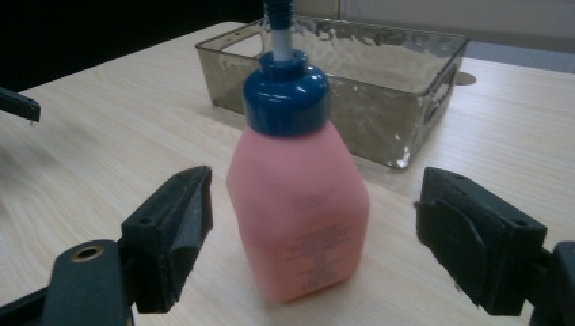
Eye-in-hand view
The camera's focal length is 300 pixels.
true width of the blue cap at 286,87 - 3 cm
